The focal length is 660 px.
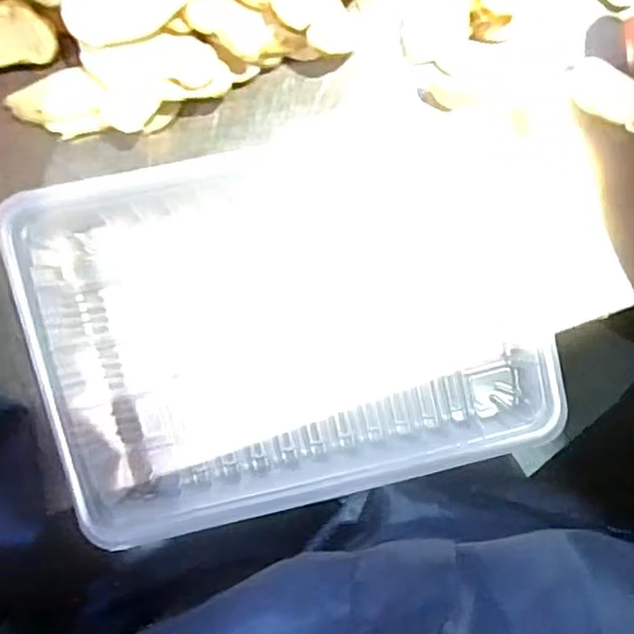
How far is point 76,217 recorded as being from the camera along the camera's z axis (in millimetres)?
305

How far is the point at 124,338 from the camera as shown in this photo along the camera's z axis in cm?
31.1

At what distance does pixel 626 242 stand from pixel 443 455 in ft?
0.439

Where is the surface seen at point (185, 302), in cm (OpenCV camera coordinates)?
(-5.5, -0.5, 31.2)

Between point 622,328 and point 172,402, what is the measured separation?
14.86 inches

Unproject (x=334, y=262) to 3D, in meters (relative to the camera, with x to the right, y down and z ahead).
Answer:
(0.010, -0.024, 0.307)

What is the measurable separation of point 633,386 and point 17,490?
1.443 feet

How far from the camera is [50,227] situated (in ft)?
0.996

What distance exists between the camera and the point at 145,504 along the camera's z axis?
0.295 m

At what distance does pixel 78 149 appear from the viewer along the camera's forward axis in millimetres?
310

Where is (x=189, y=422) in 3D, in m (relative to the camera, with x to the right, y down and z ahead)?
(-0.054, 0.049, 0.310)

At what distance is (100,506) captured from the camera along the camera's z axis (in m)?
0.287

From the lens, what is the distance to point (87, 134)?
1.009ft

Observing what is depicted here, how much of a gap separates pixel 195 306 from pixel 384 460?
110 millimetres

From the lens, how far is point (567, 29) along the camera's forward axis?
0.975 ft

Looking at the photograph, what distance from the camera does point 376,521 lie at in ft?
0.944

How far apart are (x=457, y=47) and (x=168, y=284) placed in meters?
0.167
